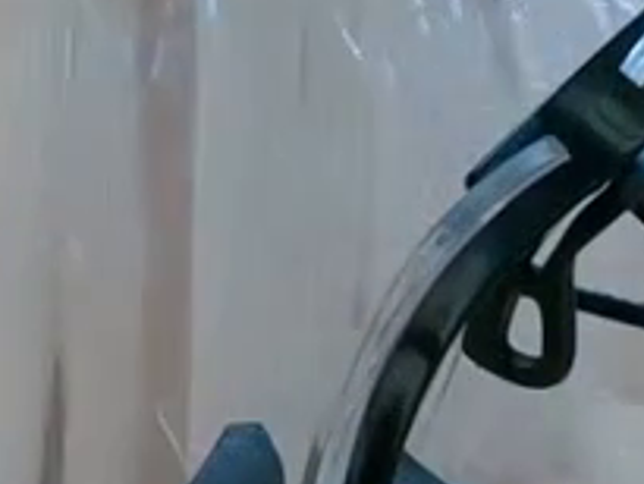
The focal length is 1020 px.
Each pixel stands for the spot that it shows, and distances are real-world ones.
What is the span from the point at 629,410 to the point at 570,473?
2.5 cm

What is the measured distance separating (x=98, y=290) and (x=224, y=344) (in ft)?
0.088

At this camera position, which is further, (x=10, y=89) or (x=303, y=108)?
(x=303, y=108)

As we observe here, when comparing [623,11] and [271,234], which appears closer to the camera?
[271,234]

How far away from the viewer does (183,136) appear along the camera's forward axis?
0.710 feet

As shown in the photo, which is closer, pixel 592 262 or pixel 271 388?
pixel 271 388

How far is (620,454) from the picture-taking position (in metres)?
0.228

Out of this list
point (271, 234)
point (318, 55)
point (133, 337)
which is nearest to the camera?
point (133, 337)

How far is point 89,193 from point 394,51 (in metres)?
0.092

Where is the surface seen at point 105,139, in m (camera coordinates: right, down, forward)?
(-0.045, -0.021, 0.208)

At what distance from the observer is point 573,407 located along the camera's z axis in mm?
228

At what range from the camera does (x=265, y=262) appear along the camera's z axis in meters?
0.211

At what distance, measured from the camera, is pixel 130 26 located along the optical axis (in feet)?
0.735

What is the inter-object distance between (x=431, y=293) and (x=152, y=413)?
4.12 inches

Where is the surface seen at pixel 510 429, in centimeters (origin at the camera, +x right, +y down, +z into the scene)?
(3.9, 4.0, 21.9)

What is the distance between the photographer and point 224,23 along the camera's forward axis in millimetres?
236

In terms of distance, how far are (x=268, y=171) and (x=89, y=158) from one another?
4.0 centimetres

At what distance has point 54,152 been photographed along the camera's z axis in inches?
7.92

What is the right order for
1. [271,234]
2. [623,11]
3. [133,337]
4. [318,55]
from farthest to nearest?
[623,11] → [318,55] → [271,234] → [133,337]

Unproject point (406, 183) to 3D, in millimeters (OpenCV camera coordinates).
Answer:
(18, -13, 238)

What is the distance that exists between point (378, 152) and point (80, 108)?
70mm

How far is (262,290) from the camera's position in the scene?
207 millimetres

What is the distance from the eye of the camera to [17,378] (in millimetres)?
176
